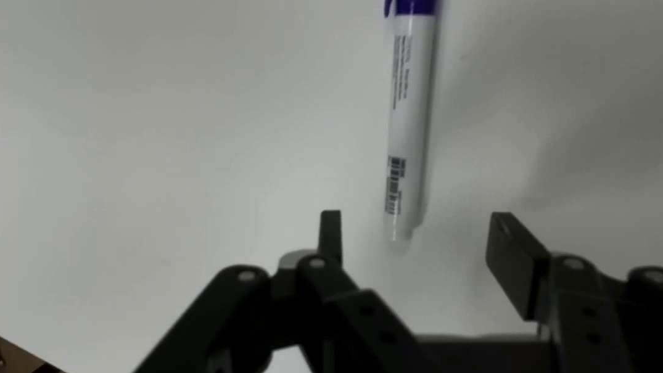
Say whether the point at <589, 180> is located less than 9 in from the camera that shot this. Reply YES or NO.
YES.
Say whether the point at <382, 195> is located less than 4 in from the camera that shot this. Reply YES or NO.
NO.
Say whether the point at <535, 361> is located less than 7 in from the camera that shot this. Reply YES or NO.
YES.
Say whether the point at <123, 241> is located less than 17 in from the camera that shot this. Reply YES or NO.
YES.
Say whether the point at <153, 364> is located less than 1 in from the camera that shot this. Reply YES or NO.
NO.
